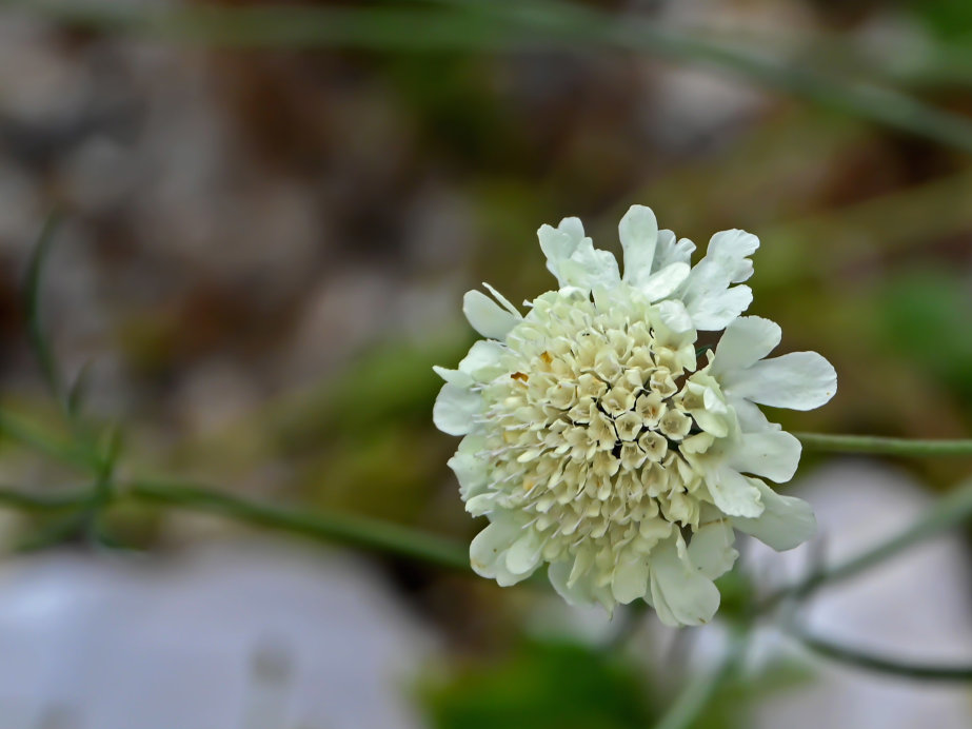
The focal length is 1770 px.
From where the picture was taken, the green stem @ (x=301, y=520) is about 0.146 meters away.
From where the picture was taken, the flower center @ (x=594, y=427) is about 0.128 meters away.
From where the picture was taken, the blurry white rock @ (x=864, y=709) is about 0.204 meters away.
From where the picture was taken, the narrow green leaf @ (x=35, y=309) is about 0.155 meters away.
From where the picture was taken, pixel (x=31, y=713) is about 0.201 meters away.
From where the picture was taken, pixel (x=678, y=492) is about 0.125 meters away.
